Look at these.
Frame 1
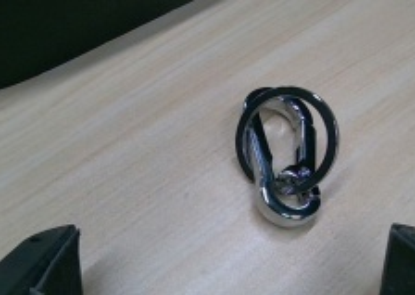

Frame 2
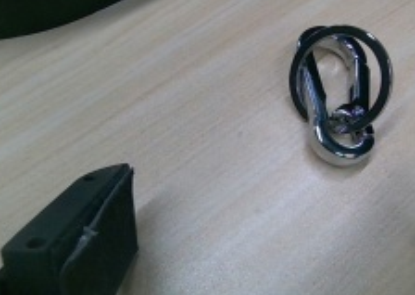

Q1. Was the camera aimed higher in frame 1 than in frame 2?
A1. Yes

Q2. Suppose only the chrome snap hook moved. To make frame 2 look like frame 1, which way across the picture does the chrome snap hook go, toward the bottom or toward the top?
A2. Toward the bottom

